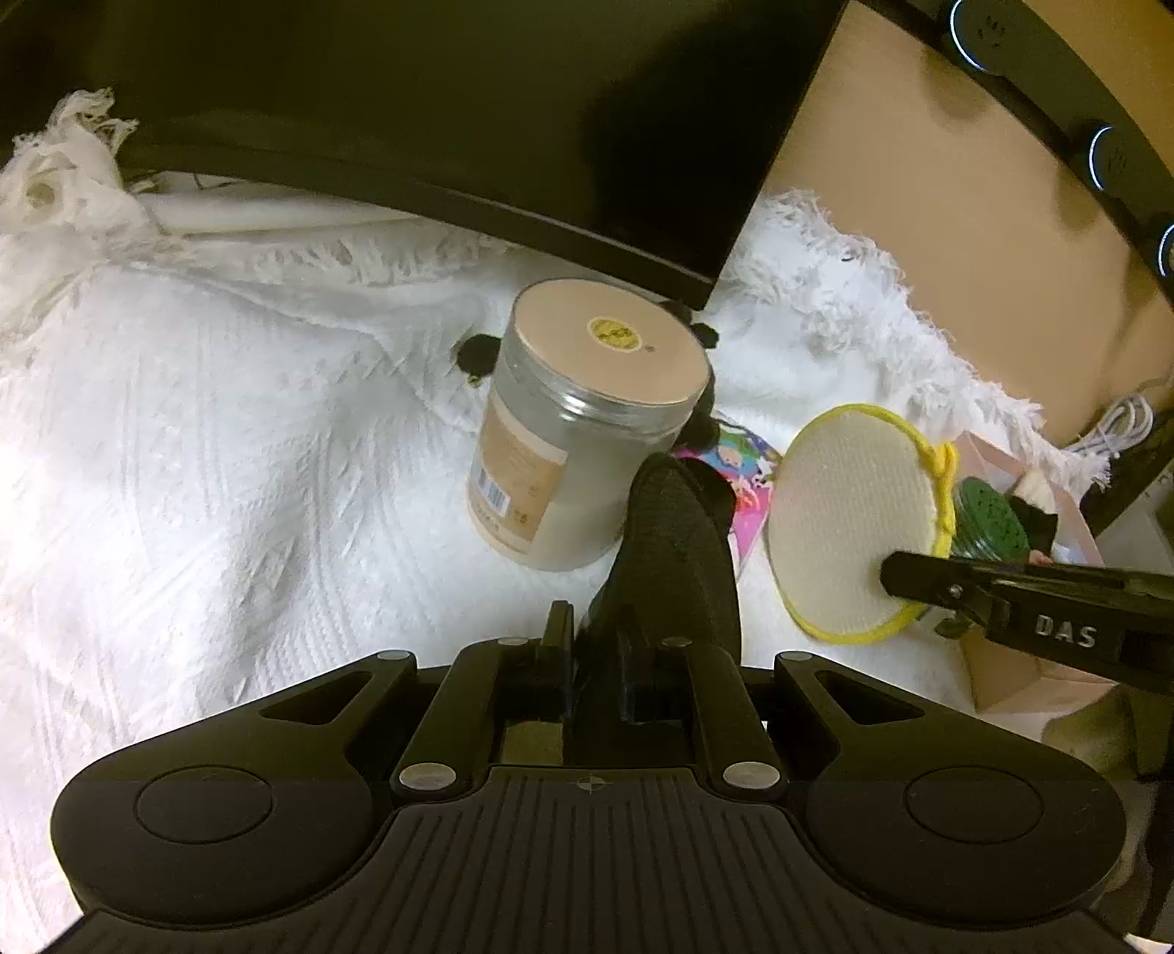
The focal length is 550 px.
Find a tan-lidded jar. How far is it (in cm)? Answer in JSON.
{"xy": [580, 426], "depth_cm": 17.4}
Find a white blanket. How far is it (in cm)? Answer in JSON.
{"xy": [221, 456], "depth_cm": 17.0}
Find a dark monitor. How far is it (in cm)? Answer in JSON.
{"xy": [441, 111], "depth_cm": 19.3}
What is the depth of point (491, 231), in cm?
23.6
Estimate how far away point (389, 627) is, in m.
0.193
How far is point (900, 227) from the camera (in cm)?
31.8
